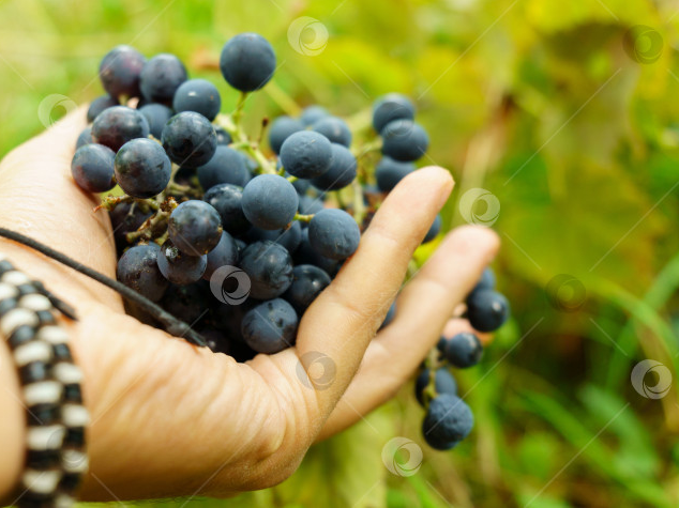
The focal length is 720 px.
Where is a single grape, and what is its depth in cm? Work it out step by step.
Pixel: (142, 168)
Endpoints: (134, 139), (150, 197)
Span in the image = sqrt((150 - 134)**2 + (197 - 139)**2) = 60 px
Real span ~ 1.4 cm
Distance from the camera = focal length * real span / span in the image = 720 * 1.4 / 60 = 16.8 cm
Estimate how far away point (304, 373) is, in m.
0.177
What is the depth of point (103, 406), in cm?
14.8
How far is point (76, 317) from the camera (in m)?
0.151
